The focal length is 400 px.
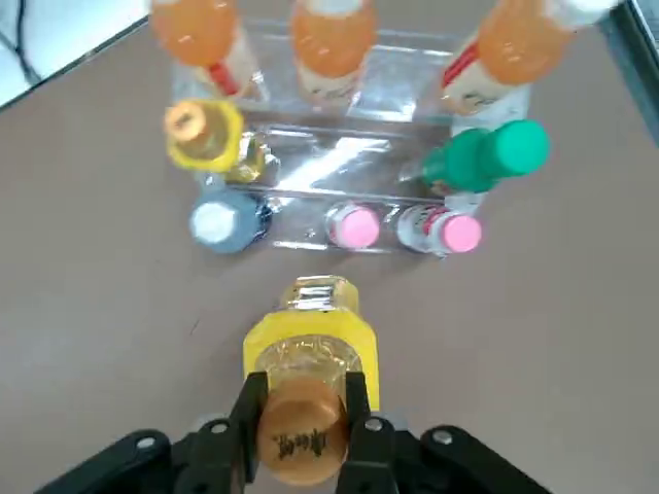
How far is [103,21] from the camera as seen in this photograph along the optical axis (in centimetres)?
57.0

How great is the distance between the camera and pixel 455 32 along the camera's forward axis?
58.7 cm

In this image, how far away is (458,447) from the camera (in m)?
0.097

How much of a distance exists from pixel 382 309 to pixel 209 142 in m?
0.403

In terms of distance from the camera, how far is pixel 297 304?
0.668 ft

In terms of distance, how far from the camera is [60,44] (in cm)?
57.0

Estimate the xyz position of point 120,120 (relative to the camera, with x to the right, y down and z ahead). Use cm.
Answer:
(-31.1, -19.0, 58.7)

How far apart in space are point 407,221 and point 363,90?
198 mm

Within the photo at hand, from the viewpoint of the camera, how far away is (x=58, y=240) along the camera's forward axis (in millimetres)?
599

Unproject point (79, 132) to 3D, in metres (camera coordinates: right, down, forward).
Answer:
(-0.372, -0.173, 0.586)

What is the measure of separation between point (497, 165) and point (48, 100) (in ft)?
2.051

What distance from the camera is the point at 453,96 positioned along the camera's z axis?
15.00 inches

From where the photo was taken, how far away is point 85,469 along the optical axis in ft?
0.303

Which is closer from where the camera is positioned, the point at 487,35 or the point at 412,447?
the point at 412,447

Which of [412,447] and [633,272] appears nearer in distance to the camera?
[412,447]

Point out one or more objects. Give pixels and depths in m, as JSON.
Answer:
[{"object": "small yellow bottle", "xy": [204, 131], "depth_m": 0.298}, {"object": "green bottle", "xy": [485, 155], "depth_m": 0.340}, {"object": "yellow drink", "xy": [308, 345], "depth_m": 0.157}]

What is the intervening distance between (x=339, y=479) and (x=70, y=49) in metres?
0.705

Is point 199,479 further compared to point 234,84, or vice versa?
point 234,84
